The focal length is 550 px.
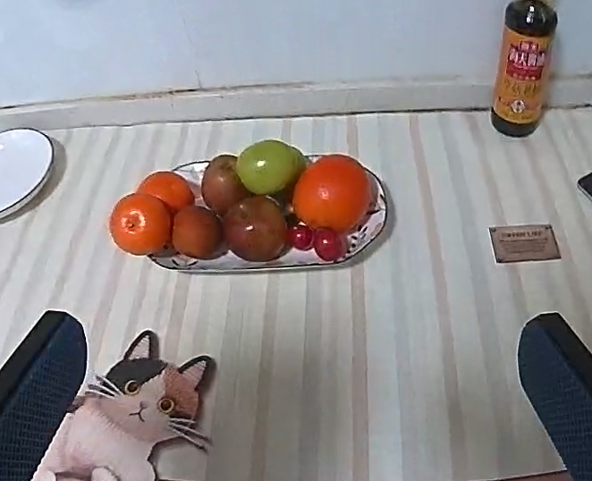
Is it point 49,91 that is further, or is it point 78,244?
point 49,91

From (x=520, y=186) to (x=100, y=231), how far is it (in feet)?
1.628

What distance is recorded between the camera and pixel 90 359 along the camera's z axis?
0.518 m

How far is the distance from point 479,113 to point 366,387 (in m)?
0.411

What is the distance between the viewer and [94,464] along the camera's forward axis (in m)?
0.448

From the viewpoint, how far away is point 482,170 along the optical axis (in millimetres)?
633

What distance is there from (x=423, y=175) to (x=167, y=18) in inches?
14.33

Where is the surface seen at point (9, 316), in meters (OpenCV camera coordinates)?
(-0.316, 0.094, 0.555)

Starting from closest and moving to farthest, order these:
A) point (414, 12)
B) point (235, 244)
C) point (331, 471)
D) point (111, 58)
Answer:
point (331, 471) → point (235, 244) → point (414, 12) → point (111, 58)

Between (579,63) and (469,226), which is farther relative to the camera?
(579,63)

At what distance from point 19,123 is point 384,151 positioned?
0.535 m

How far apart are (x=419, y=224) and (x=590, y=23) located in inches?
13.90

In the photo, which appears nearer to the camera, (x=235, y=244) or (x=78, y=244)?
(x=235, y=244)

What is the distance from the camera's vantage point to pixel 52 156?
26.69 inches

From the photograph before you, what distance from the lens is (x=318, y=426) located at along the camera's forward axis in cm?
46.2

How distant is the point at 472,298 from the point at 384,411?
0.147 metres

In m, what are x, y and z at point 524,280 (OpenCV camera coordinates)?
(0.232, 0.046, 0.532)

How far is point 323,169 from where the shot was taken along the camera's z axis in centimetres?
54.9

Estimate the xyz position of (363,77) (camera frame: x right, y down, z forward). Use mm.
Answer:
(88, -210, 690)

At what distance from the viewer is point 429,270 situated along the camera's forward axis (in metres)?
0.552

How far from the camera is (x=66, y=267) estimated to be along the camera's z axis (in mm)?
593

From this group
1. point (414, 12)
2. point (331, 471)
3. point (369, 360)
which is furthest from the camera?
point (414, 12)

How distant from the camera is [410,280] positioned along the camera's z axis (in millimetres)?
548
